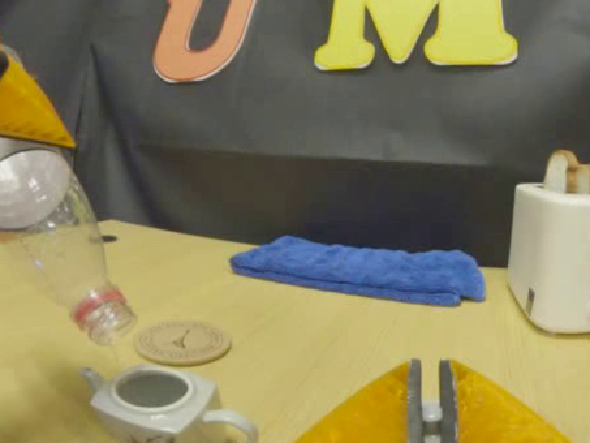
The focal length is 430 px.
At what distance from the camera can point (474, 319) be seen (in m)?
0.45

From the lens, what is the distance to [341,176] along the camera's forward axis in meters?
0.74

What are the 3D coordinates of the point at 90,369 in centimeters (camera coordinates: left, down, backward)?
(12.7, 9.4, -21.5)

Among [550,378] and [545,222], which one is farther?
[545,222]

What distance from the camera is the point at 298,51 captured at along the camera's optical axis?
0.78m

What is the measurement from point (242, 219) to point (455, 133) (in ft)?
1.51

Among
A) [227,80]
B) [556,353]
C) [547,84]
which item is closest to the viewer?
[556,353]

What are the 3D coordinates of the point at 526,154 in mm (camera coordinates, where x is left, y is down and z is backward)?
(-346, -118, -575)

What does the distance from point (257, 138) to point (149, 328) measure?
514mm

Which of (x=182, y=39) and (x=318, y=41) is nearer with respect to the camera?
(x=318, y=41)

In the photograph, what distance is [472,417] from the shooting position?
98mm

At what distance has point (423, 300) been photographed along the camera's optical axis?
1.674ft

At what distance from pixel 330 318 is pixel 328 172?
14.07 inches

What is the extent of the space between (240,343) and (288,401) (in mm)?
121

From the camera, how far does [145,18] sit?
1.02 m

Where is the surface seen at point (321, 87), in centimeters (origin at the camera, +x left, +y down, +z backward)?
(-3.8, -27.5, -75.2)

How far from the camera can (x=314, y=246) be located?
746mm

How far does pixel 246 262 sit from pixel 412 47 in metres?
0.48

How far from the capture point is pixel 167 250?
0.80 m

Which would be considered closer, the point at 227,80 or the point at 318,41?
the point at 318,41

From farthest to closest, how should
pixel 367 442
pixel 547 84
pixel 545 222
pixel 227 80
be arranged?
pixel 227 80, pixel 547 84, pixel 545 222, pixel 367 442

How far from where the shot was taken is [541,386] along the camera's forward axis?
0.924ft

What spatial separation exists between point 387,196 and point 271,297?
0.964ft
